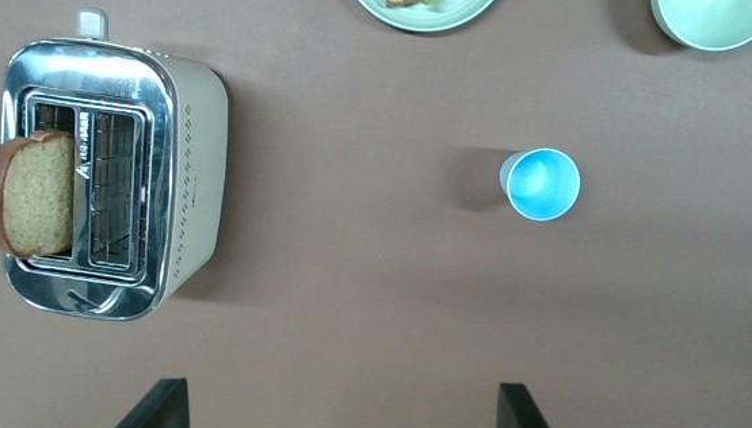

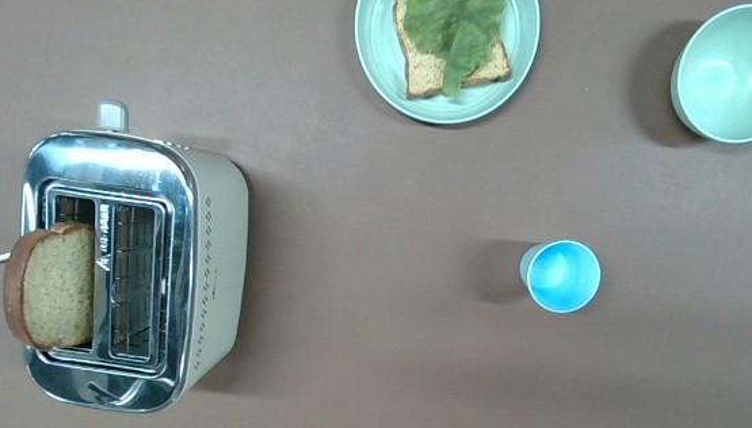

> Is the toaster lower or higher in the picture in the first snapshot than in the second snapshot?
Higher.
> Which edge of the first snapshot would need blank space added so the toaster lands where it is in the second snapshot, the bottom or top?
Top.
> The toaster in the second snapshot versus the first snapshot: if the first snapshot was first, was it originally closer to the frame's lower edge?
No.
